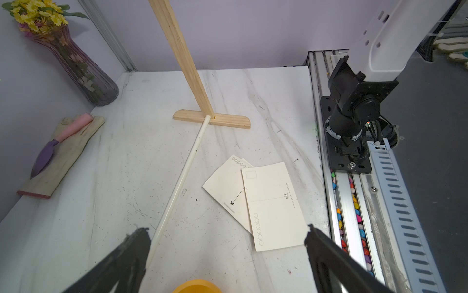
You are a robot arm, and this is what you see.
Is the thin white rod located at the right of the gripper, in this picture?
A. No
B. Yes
A. No
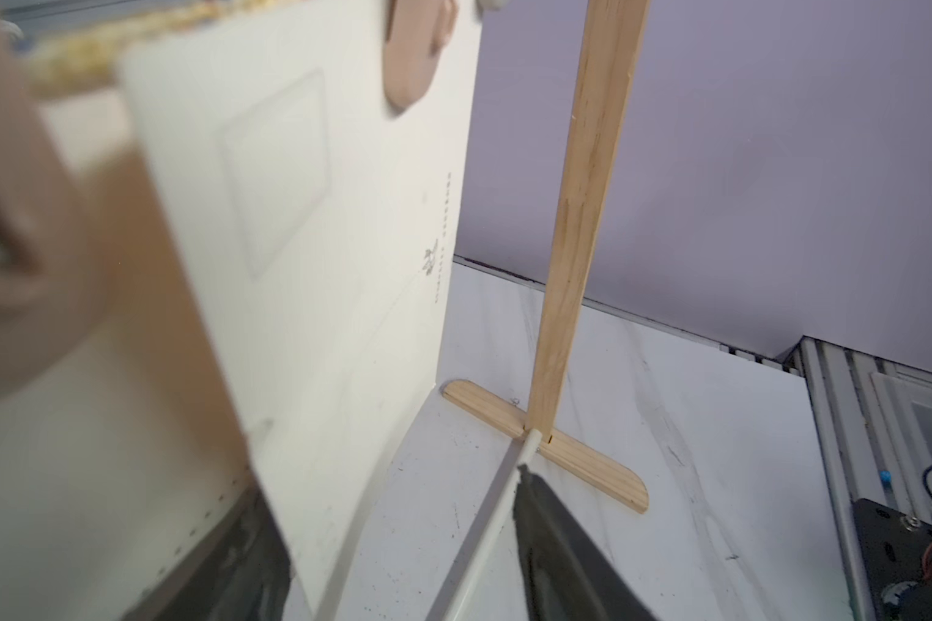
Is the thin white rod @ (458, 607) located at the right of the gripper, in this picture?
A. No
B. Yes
B. Yes
